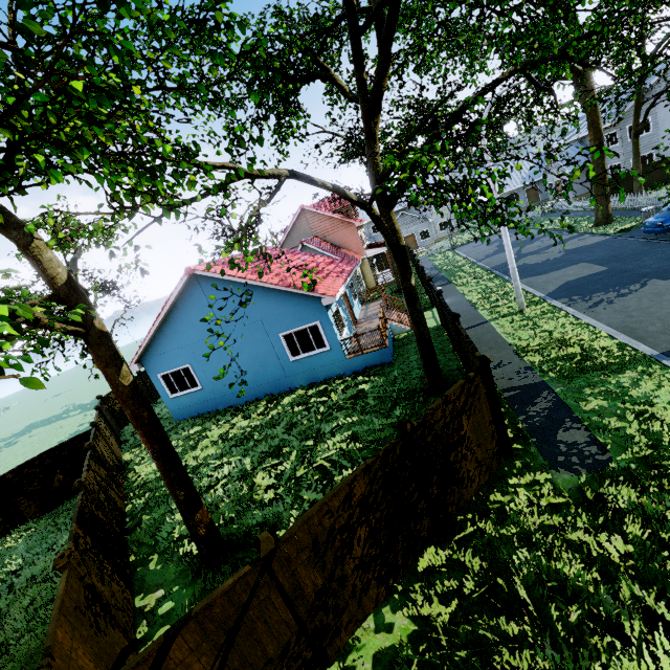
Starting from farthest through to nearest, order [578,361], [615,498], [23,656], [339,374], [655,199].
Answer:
[655,199] → [339,374] → [578,361] → [23,656] → [615,498]

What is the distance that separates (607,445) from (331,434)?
7457 mm

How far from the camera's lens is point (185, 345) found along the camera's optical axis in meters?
16.2

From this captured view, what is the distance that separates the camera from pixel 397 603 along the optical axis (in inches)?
232

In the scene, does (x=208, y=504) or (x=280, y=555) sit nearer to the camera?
(x=280, y=555)

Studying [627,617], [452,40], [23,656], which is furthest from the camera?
[452,40]

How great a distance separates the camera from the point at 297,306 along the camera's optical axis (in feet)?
48.2

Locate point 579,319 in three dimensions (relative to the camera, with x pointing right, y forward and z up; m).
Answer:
(9.30, 12.75, 0.58)

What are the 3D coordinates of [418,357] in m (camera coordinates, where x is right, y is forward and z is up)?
(3.59, 14.47, -0.97)

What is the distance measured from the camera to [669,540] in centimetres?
500

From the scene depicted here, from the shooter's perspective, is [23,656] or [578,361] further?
[578,361]

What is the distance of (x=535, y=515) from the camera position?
626 centimetres

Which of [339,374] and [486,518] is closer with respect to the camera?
[486,518]

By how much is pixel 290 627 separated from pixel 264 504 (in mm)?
4683

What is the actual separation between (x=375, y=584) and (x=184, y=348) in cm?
1372

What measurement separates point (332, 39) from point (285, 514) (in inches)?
604

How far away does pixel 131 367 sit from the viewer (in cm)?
1675

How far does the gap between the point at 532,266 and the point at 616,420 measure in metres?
16.4

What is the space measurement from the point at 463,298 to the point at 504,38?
549 inches

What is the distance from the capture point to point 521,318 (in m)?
14.5

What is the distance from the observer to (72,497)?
13.8 meters

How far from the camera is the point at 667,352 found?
936 centimetres

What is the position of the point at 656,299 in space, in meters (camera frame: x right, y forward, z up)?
(11.61, 12.09, 1.27)
